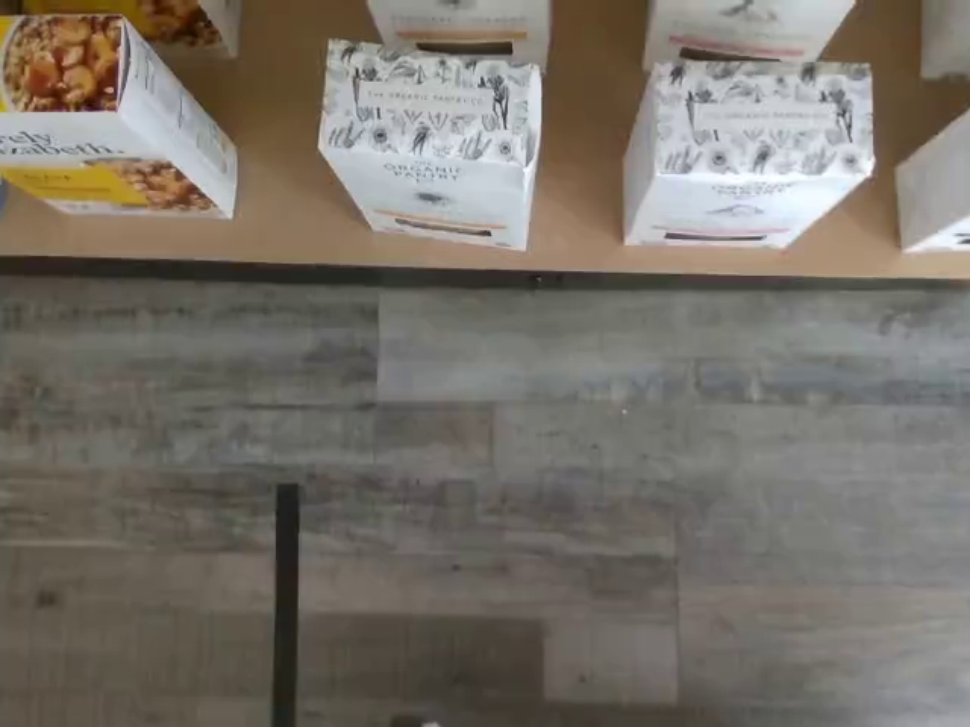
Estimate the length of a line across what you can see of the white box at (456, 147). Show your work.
Real size ≈ 12.3 cm
Edge pixels: (321, 131), (537, 158)
Size in the image = √((537 − 321)² + (158 − 131)²) = 218 px
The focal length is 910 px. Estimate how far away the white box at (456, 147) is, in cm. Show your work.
Distance = focal length × real size ÷ size in the image = 910 × 12.3 ÷ 218 = 51.3 cm
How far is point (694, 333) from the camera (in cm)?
75.3
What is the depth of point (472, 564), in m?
0.74
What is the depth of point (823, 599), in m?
0.72
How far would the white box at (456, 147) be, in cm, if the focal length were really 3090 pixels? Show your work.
Distance = focal length × real size ÷ size in the image = 3090 × 12.3 ÷ 218 = 174.3 cm
